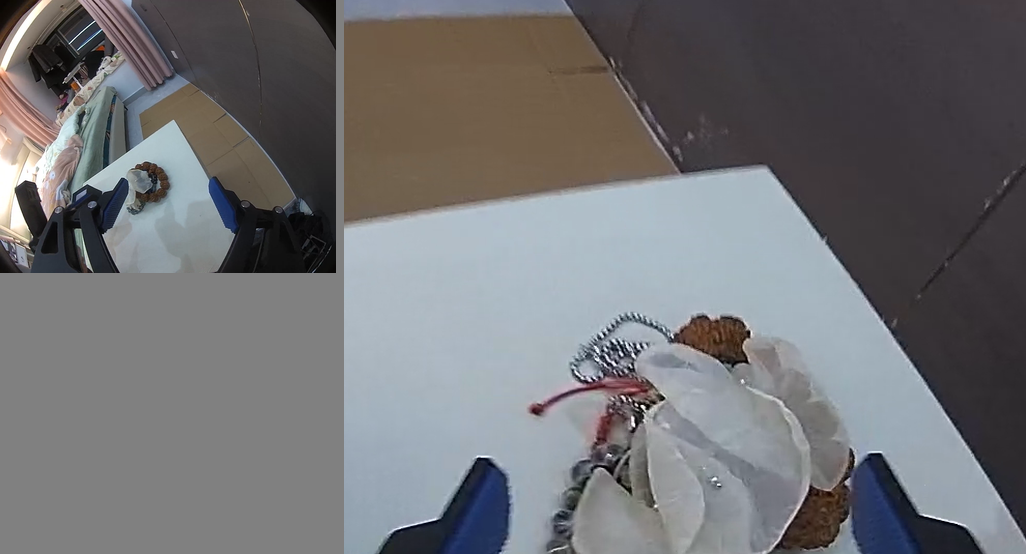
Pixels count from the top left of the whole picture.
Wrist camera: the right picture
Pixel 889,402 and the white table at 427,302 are 21.0 cm apart.
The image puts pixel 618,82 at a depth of 122.2 cm.
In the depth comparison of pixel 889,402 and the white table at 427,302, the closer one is the white table at 427,302.
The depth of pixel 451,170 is 92.1 cm.
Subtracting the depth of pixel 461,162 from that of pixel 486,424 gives -72.4 cm.
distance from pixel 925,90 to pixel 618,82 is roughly 71.2 cm
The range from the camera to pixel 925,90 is 66.2 cm.
